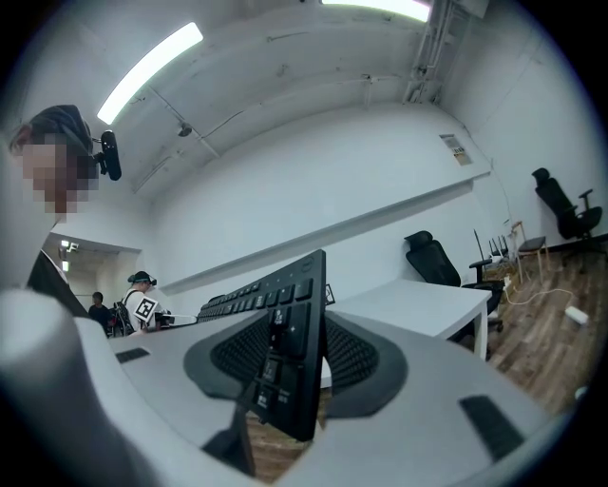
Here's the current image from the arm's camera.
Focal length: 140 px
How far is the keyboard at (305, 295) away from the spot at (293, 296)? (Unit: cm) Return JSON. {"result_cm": 1.3}
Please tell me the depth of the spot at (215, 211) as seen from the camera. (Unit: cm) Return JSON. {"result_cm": 86.9}
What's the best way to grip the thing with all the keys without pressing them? Hold it by its thin outer edges, keeping the gripper's fingers off the keys.
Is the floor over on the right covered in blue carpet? No, it's brown and wood-look.
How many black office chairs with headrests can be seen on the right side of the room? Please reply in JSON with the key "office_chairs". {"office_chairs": 2}
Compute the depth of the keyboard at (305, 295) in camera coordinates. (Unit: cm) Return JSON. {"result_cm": 10.8}
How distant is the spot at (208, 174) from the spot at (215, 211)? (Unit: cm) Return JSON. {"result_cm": 33.2}
